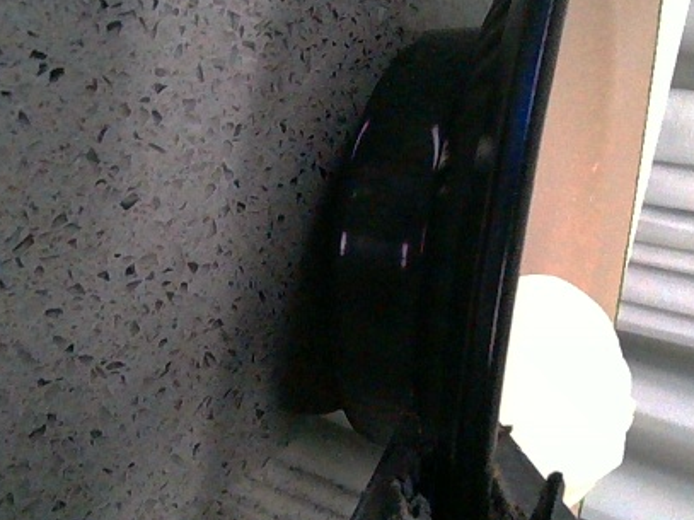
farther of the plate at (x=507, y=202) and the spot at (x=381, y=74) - the spot at (x=381, y=74)
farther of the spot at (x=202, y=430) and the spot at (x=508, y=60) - the spot at (x=202, y=430)
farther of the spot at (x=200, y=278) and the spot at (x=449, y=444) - the spot at (x=200, y=278)
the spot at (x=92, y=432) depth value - 11.1 cm
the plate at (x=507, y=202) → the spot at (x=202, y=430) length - 8.8 cm
